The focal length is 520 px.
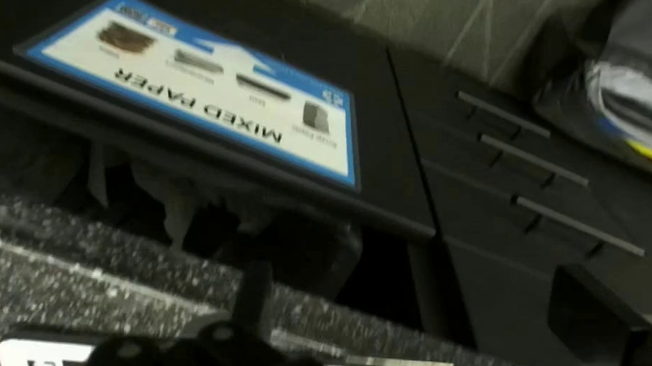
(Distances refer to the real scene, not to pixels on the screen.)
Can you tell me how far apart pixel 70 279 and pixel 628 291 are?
0.511 metres

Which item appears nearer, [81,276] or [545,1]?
[81,276]

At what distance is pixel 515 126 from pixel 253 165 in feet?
1.850

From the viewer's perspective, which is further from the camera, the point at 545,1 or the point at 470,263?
the point at 545,1

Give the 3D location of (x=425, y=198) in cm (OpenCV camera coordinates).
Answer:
(9.3, 1.5, 49.1)

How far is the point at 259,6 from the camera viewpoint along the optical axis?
2.556 ft

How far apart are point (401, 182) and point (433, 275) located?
0.106 m

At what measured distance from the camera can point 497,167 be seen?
65.0cm

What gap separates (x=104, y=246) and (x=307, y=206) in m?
0.215

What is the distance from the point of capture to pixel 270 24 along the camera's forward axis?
72.8 cm

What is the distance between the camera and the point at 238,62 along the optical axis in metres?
0.561

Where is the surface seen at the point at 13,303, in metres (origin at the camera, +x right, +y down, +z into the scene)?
(-0.154, 0.059, 0.251)

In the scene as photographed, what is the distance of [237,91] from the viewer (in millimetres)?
499

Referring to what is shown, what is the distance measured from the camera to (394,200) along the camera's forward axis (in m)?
0.458

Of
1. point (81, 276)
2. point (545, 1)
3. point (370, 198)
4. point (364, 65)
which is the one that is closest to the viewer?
point (81, 276)

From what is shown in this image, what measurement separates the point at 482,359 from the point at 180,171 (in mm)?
273

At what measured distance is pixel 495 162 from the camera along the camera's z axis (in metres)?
0.656

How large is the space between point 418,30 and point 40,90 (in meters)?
0.812

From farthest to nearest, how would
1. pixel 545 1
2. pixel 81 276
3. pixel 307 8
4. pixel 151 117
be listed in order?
1. pixel 545 1
2. pixel 307 8
3. pixel 151 117
4. pixel 81 276

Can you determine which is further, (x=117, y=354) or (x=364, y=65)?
(x=364, y=65)

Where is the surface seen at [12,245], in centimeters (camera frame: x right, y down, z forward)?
(-14.2, 2.8, 23.3)

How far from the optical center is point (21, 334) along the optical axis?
0.258 m

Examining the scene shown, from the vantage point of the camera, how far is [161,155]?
41.8 centimetres
